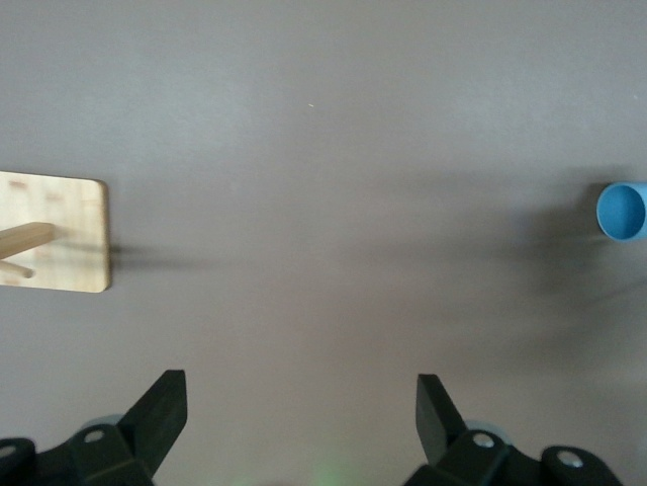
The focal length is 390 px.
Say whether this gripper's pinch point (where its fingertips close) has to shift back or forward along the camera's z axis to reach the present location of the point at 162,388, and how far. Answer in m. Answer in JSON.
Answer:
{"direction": "back", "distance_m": 0.029}

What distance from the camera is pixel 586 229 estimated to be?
56.4cm

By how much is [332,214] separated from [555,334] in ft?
1.299

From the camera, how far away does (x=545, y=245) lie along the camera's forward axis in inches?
22.34

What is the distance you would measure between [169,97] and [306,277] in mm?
302

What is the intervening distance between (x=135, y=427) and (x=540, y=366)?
65.1 cm

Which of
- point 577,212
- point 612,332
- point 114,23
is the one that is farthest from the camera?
point 612,332

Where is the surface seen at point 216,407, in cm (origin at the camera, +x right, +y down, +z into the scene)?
(-17.5, 25.4, 62.0)

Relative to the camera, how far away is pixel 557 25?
0.494m

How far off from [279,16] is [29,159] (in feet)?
1.243

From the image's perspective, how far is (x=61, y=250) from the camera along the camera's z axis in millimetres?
540

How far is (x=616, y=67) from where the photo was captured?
1.669 feet

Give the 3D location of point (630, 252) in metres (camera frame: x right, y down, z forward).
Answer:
(0.450, 0.008, 0.575)

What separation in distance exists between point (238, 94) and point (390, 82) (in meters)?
0.198

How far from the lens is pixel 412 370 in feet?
2.005

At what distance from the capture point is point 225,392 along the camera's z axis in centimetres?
61.3

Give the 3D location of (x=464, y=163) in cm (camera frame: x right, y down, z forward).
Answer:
(18.9, -11.5, 53.4)

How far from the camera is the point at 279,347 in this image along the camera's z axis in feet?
1.956

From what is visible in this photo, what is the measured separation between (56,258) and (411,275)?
0.504 m

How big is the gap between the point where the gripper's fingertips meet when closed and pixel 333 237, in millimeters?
399

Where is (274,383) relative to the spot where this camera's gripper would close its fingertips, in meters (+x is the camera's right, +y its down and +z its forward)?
(-0.071, 0.150, 0.447)

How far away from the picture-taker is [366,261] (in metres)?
0.566

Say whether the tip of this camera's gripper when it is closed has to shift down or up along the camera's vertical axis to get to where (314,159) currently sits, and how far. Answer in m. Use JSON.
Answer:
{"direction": "up", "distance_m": 0.180}

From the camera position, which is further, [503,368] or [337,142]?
[503,368]

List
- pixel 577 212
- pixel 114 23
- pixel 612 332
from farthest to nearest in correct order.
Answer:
1. pixel 612 332
2. pixel 577 212
3. pixel 114 23

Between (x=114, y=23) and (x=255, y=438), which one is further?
(x=255, y=438)

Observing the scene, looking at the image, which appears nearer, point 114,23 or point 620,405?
point 114,23
